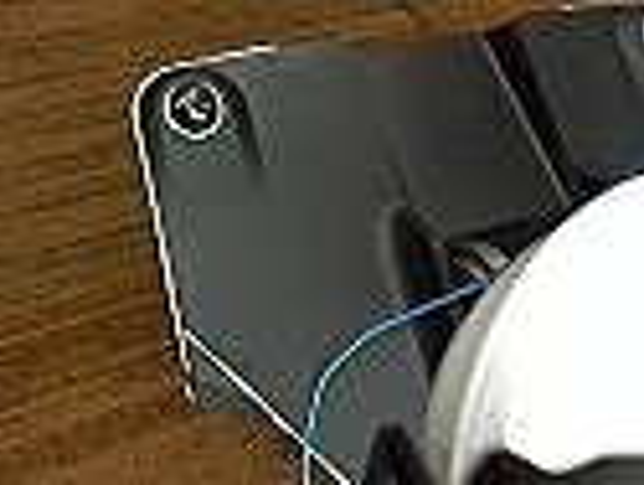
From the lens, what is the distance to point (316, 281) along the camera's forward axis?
41.1cm

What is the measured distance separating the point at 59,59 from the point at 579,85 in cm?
63.9

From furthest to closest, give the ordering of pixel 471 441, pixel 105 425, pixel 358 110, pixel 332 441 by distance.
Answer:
pixel 105 425
pixel 358 110
pixel 332 441
pixel 471 441

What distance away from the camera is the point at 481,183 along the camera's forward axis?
491mm

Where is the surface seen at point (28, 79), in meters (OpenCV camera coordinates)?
(-0.380, -0.211, 0.625)

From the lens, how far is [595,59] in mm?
516

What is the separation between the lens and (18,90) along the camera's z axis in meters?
0.628

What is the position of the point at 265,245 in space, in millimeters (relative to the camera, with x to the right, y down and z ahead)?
(-50, 2, 417)

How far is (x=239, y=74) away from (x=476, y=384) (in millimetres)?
400

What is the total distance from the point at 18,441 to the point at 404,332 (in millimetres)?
583

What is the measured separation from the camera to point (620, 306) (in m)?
0.137

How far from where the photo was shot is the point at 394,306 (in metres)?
0.410

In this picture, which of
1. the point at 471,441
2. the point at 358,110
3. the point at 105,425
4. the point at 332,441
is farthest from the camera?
the point at 105,425

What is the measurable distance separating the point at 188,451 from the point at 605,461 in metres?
0.646

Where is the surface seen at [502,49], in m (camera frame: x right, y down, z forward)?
(0.210, -0.225, 0.532)

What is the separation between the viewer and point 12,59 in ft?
2.106

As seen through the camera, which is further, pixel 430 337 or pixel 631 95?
pixel 631 95

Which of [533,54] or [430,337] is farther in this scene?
[533,54]

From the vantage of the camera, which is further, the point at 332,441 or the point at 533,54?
the point at 533,54

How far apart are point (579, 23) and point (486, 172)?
0.216 meters

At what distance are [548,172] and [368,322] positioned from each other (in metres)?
0.272

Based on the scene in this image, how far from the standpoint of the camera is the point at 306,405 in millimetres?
384

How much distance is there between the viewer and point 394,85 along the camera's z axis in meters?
0.519
